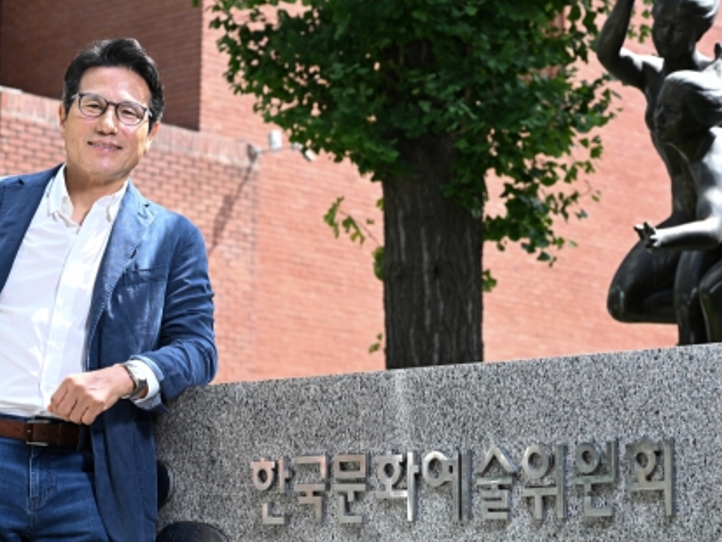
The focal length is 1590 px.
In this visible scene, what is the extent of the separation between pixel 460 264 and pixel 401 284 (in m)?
0.44

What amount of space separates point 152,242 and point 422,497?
116 cm

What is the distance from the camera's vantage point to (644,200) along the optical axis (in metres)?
23.0

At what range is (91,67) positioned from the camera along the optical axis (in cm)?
455

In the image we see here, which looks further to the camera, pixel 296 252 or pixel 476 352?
pixel 296 252

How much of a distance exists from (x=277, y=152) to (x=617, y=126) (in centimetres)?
610

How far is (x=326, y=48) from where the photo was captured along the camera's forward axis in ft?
36.5

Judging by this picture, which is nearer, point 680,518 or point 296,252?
point 680,518

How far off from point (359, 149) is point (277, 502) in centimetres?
594

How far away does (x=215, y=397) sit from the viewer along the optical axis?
5.41 metres

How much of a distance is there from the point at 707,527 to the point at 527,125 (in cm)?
672

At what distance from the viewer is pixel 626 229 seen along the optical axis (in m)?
22.7

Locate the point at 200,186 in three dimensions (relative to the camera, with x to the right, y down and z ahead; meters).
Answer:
(-1.75, -0.92, 17.37)

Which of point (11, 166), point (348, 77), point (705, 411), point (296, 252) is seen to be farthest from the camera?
point (296, 252)

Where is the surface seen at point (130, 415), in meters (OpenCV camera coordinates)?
(-0.66, 0.41, 4.55)

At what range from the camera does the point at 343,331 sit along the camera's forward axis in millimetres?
19087

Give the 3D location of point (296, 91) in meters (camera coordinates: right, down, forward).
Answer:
(-0.46, -1.28, 11.37)

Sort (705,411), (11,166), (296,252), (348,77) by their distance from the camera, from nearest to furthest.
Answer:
(705,411)
(348,77)
(11,166)
(296,252)

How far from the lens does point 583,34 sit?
38.9 feet

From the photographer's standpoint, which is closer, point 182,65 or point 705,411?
point 705,411

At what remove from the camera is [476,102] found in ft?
36.0

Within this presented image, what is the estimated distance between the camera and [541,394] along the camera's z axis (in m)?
4.74

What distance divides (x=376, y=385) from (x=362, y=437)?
0.18 m
